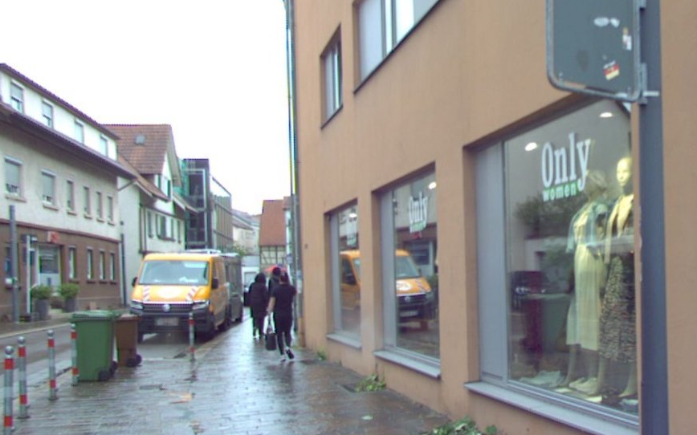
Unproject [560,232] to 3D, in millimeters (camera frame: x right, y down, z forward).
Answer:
(2013, 131, 7412)

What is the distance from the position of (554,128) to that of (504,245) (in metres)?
1.33

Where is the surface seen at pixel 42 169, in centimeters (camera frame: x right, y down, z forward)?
(-1192, -175, 3333)

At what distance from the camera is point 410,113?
935 centimetres

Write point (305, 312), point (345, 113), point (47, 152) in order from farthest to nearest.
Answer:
1. point (47, 152)
2. point (305, 312)
3. point (345, 113)

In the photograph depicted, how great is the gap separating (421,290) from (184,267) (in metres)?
11.1

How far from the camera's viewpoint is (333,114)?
13863 millimetres

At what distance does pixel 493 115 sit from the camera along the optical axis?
6.85 meters

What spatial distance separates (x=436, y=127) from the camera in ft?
27.6

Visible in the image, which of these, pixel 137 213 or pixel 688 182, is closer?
pixel 688 182

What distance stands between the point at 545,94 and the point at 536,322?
279 centimetres

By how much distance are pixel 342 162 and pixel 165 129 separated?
4328 centimetres

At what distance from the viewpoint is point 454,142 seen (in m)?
7.81

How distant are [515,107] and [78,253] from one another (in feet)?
110

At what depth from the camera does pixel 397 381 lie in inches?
395

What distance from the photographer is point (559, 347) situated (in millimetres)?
7164

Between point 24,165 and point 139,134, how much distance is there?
23132 mm

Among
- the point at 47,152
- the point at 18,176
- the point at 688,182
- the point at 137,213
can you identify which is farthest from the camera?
the point at 137,213

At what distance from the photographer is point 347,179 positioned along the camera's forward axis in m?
12.9

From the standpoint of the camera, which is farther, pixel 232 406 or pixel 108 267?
pixel 108 267

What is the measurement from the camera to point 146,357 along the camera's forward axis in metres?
17.2

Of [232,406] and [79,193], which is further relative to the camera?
[79,193]

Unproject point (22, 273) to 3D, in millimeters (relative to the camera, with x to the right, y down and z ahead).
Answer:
(-11786, 2040, 30696)
